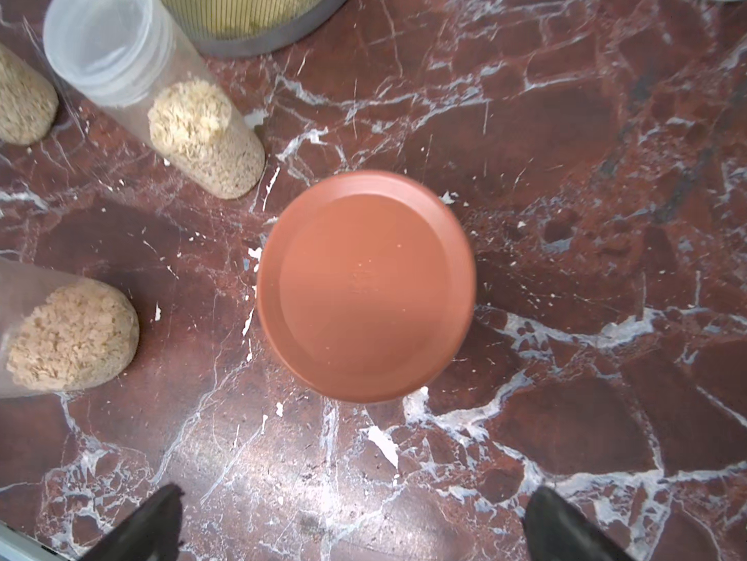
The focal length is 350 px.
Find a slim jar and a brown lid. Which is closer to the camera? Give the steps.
Slim jar: at (2, 107), depth ≈ 26.6 cm
Brown lid: at (368, 268), depth ≈ 12.7 cm
Comparison: 12.7 < 26.6
Answer: brown lid
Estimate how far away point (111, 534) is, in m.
0.074
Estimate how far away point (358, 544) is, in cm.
22.2
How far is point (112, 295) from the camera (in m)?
0.246
